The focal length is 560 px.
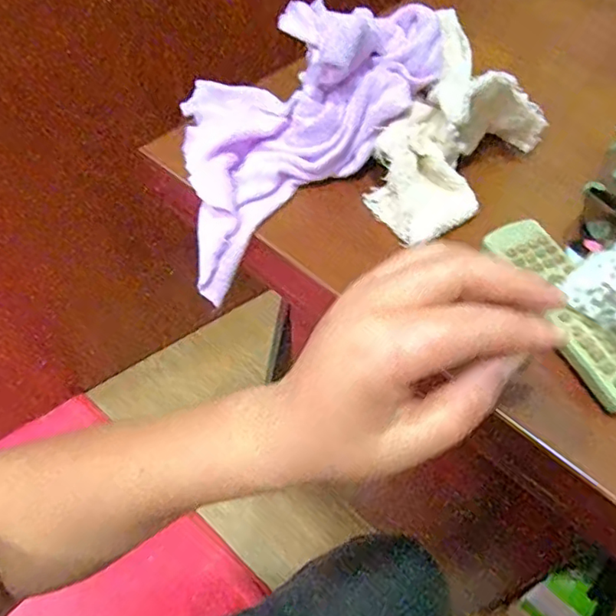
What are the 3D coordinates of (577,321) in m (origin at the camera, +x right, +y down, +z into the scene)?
(0.146, 0.007, 0.300)

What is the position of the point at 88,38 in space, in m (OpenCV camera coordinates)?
(-0.273, -0.335, 0.695)

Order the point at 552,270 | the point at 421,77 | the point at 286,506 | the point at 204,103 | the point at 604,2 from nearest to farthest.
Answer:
the point at 552,270 → the point at 421,77 → the point at 204,103 → the point at 604,2 → the point at 286,506

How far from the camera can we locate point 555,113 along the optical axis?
62.7 cm

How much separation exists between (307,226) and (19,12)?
17.71 inches

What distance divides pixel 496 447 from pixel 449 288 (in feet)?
2.436

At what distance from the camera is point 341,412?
0.763ft

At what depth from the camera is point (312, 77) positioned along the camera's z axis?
1.150 ft

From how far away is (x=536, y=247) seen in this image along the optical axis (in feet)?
1.077

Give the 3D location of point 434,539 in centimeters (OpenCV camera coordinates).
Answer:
(19.9, 36.2, 90.3)

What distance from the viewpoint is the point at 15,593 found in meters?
0.325

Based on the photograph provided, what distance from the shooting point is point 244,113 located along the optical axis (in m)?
0.391

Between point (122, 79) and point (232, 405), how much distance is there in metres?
0.663

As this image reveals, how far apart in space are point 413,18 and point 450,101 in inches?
3.04

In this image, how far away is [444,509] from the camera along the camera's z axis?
907mm

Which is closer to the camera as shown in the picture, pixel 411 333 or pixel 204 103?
pixel 411 333

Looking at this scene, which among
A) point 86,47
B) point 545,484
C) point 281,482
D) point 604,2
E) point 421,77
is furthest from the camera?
point 545,484

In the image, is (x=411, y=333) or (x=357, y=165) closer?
(x=411, y=333)

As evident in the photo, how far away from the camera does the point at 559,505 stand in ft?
2.687

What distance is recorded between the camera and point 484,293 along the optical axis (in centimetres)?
23.6

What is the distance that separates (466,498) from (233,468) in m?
0.715

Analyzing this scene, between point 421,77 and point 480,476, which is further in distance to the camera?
point 480,476

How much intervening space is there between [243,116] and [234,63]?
570 millimetres
